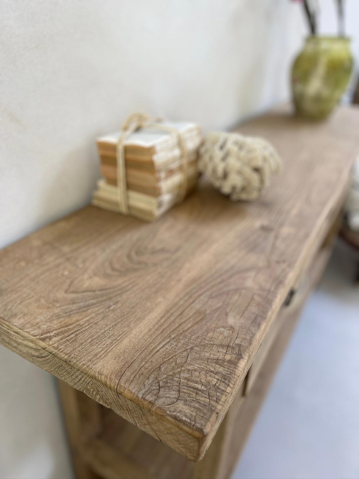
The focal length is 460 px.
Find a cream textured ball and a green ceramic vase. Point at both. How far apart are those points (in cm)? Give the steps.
Cream textured ball: pixel (238, 164), depth ≈ 76.2 cm
Green ceramic vase: pixel (321, 76), depth ≈ 124.2 cm
Gap in the image plane ≈ 42.3 cm
Depth gap = 124.2 - 76.2 = 48.0 cm
Total distance = √(gap in the image plane² + depth gap²) = √(42.3² + 48.0²) = 64.0 cm
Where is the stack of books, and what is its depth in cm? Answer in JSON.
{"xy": [150, 169], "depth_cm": 71.4}
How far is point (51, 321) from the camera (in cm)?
55.8
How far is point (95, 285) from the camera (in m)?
0.61
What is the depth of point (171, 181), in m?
0.76
